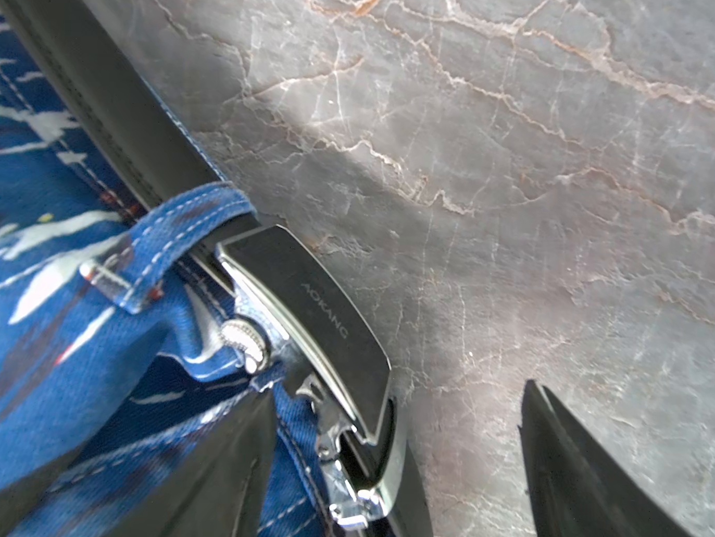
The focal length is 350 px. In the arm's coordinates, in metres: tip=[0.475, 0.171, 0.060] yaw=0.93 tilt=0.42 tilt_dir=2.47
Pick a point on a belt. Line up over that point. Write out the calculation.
Belt: at (253, 257)
Going straight down, the gripper lands at: (391, 356)
Gap right in the image ≈ -0.037 m
Gap up in the image ≈ 0.043 m
Image right, in the arm's axes = (cos(yaw), sin(yaw)) = (cos(0.93), sin(0.93)) = (0.598, 0.802)
Image up, in the arm's axes = (-sin(yaw), cos(yaw)) = (-0.802, 0.598)
Move = gap right × image right + gap up × image up = -0.037 × (0.598, 0.802) + 0.043 × (-0.802, 0.598) = (-0.057, -0.004) m
Target = tip + move = (0.475, 0.171) + (-0.057, -0.004) = (0.418, 0.167) m
Distance to move = √((-0.057)² + (-0.004)²) = 0.057 m
Lined up already (within 0.02 m)? 0.057 ≥ 0.02, so no
